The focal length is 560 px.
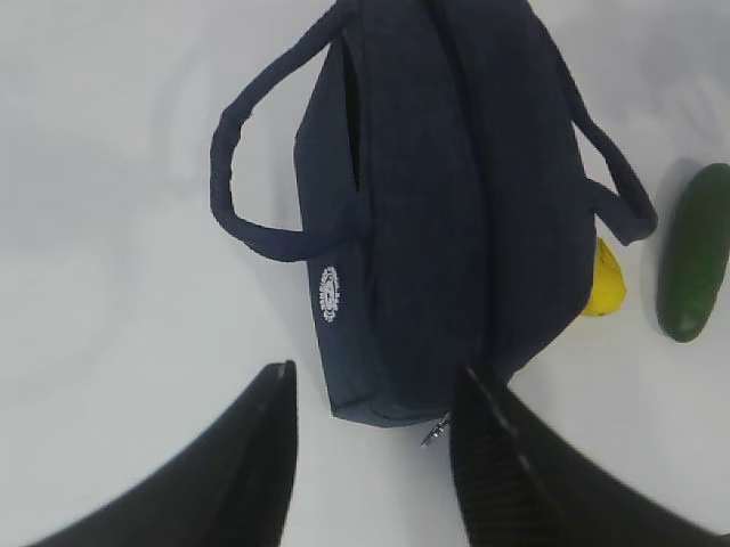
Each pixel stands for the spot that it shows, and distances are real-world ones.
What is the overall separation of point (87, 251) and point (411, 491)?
274 millimetres

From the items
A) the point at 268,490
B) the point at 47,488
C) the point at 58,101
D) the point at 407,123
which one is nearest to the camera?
the point at 268,490

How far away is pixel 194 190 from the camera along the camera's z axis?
1.390 feet

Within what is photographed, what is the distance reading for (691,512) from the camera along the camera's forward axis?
392 millimetres

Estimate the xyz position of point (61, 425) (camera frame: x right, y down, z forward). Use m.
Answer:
(-0.188, 0.106, 0.350)

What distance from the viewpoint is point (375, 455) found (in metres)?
0.373

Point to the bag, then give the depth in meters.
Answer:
[444, 205], 0.234 meters

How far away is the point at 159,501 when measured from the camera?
0.225 feet

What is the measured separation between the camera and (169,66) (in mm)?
462

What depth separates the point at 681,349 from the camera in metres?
0.438

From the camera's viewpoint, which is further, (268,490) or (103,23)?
(103,23)

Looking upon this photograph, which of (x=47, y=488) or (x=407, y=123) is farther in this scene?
(x=47, y=488)

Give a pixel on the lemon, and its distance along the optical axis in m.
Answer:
(606, 285), 0.407 m

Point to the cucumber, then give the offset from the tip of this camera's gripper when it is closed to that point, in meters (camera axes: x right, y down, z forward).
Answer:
[697,251], offset (0.258, -0.038, 0.325)

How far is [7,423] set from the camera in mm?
346

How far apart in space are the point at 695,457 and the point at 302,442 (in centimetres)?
28.1

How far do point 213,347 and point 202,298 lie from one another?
3.6 cm

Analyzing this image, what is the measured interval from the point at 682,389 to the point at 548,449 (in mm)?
408

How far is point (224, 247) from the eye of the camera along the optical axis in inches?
16.14

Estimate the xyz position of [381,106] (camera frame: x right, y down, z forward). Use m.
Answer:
(0.007, -0.064, 0.244)
